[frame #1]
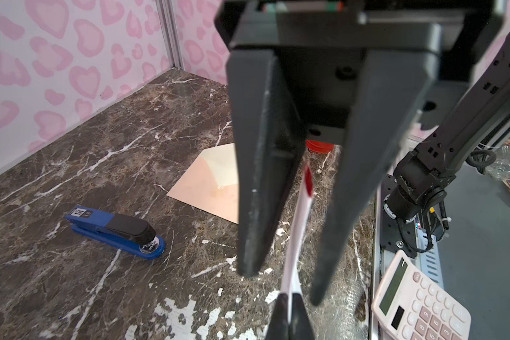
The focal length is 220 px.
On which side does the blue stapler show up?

Left.

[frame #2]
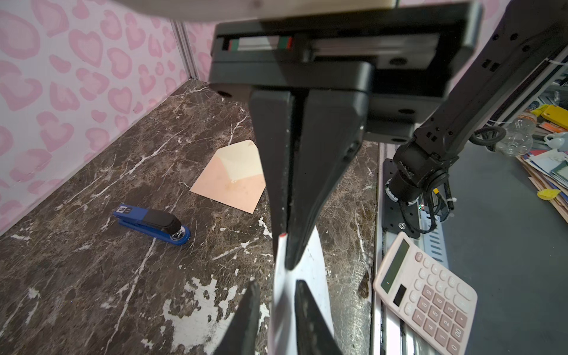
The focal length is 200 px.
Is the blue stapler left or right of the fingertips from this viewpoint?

Left.

